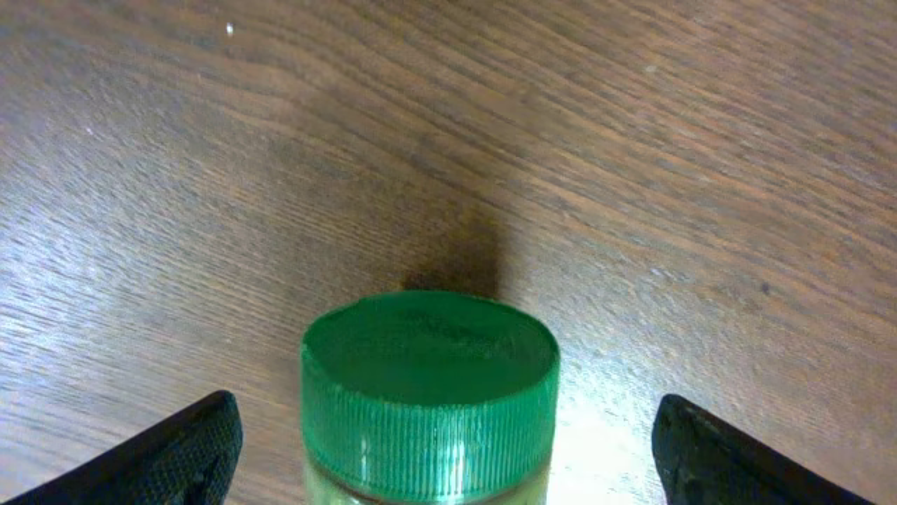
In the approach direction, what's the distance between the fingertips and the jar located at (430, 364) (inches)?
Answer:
0.4 in
